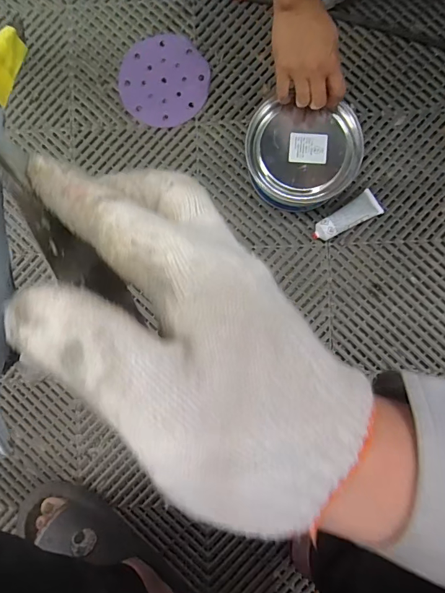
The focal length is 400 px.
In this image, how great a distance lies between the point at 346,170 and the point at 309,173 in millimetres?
47

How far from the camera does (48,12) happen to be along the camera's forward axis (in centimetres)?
61.1

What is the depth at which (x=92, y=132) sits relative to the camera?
62.2cm

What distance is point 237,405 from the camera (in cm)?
11.3

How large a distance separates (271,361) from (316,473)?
0.04 meters

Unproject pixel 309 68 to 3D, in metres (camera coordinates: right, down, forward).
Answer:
(0.101, -0.266, 0.467)

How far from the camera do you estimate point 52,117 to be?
62.0 centimetres

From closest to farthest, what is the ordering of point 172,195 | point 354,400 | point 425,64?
1. point 354,400
2. point 172,195
3. point 425,64

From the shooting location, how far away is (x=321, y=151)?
525mm

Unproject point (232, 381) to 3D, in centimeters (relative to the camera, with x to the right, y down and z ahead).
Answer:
(0.3, 2.5, 11.6)

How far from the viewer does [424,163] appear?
1.947ft

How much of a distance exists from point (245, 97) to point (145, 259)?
1.836 ft

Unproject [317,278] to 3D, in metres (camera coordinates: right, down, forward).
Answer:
(0.145, -0.028, 0.613)

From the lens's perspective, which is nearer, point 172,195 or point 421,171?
point 172,195

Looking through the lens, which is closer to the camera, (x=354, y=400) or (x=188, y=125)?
(x=354, y=400)

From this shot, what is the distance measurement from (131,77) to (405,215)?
0.47 m

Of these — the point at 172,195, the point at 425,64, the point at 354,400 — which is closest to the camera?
the point at 354,400

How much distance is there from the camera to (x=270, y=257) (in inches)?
24.47

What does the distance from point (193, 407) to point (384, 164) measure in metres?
0.60

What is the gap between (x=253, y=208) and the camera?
622 mm

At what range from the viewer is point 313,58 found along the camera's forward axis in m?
0.46

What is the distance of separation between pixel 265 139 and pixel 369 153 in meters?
0.18

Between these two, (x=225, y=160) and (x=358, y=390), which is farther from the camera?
(x=225, y=160)
